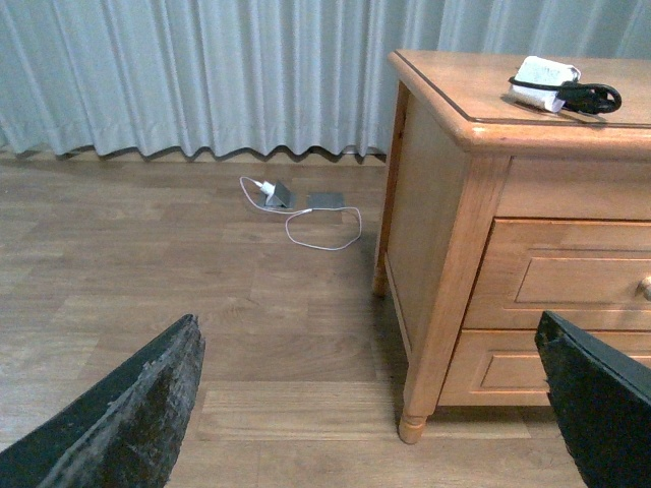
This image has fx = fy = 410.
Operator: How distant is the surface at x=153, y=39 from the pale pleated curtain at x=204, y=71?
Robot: ~19.2 cm.
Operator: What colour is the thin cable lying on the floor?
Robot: White
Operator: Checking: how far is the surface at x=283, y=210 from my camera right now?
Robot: ~131.3 cm.
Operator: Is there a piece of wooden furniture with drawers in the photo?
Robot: Yes, on the right
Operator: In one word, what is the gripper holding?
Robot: Nothing
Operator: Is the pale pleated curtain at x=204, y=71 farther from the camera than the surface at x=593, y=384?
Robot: Yes.
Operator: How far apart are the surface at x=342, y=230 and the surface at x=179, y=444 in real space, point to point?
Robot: ~113.6 cm.
